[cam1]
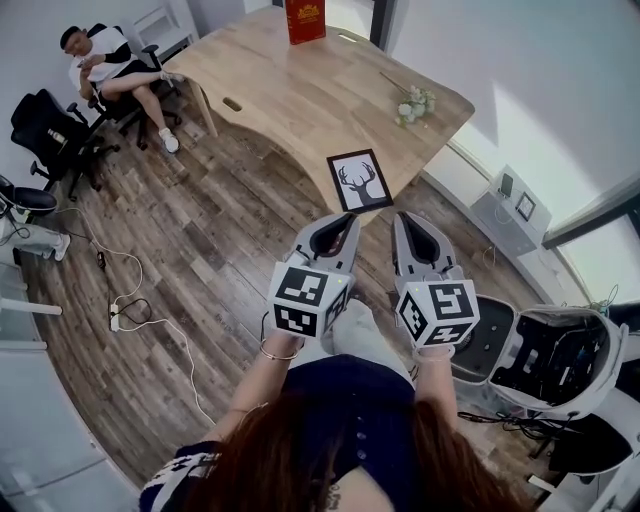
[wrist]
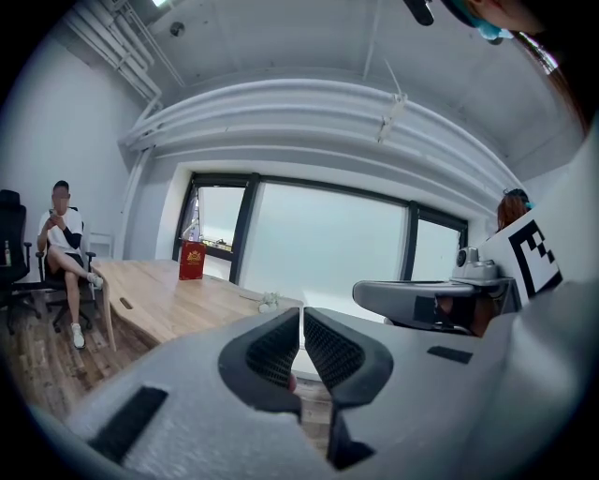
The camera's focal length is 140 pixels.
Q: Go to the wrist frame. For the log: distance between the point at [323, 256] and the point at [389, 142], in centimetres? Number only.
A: 109
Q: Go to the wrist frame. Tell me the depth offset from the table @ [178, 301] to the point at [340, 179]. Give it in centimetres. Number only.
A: 65
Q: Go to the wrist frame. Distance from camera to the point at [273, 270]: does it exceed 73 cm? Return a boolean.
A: True
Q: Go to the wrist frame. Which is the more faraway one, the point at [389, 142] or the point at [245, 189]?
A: point at [245, 189]
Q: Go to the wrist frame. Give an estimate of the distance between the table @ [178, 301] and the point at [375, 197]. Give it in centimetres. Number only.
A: 168
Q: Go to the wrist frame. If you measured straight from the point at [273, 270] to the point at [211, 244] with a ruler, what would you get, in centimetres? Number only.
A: 97
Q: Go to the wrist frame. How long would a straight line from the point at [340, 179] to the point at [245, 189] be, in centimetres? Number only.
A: 92
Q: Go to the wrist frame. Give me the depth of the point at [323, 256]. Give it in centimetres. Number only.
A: 130
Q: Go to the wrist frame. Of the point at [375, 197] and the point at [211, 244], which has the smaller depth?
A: point at [375, 197]
